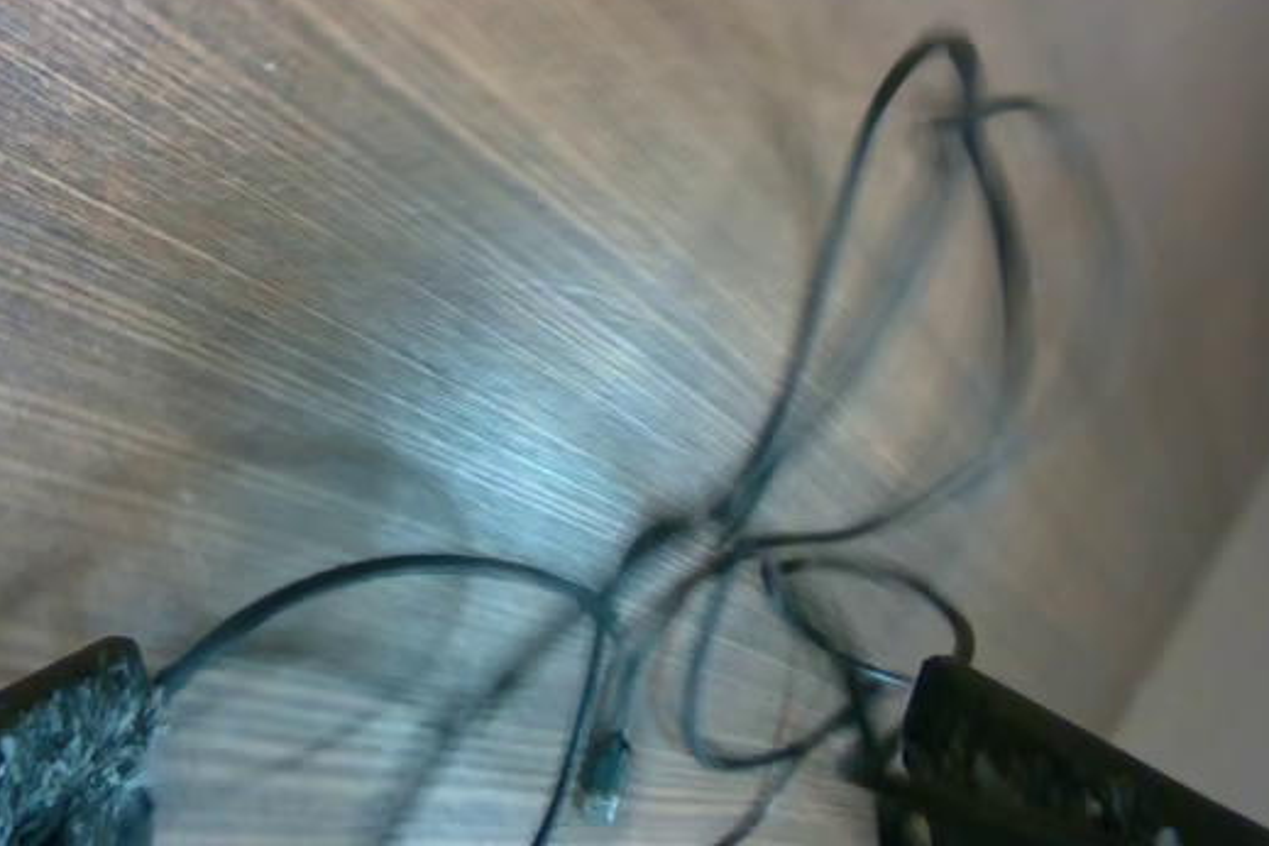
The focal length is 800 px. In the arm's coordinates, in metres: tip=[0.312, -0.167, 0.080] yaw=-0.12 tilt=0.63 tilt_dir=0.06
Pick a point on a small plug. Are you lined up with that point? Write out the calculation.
Small plug: pixel (605, 768)
Where the gripper would land if lowered vertically: (282, 446)
Error right in the image ~ 0.097 m
Error up in the image ~ -0.143 m
Image right, in the arm's axes = (cos(yaw), sin(yaw)) = (cos(-0.12), sin(-0.12)) = (0.993, -0.120)
Image up, in the arm's axes = (-sin(yaw), cos(yaw)) = (0.120, 0.993)
Move = error right * image right + error up * image up = 0.097 * (0.993, -0.120) + (-0.143) * (0.120, 0.993) = (0.079, -0.154) m
Target = tip + move = (0.312, -0.167) + (0.079, -0.154) = (0.391, -0.321) m
Length of the move = sqrt(0.079**2 + (-0.154)**2) = 0.173 m
Lined up (within 0.02 m)? 0.173 >= 0.02, so no
